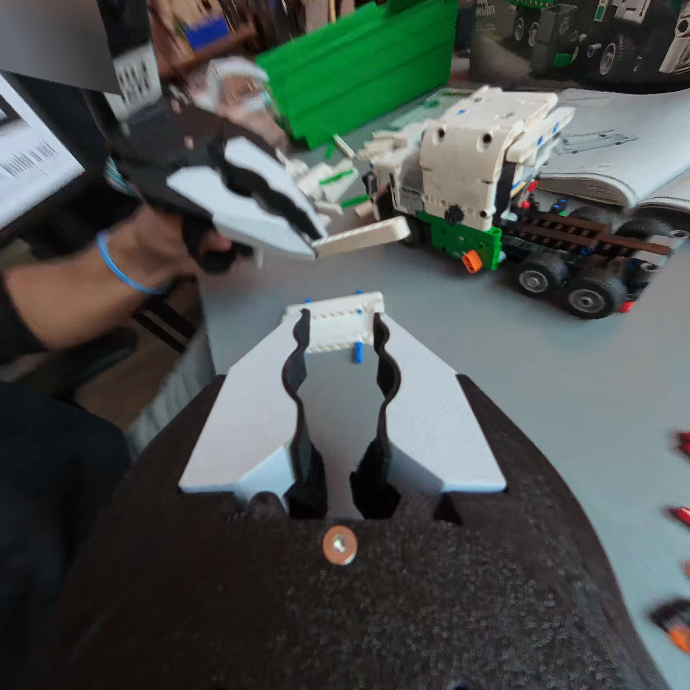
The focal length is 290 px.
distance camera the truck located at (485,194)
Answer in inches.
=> 7.0
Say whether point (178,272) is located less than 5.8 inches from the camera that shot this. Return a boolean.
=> False
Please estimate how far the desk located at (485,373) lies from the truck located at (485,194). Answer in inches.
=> 4.4
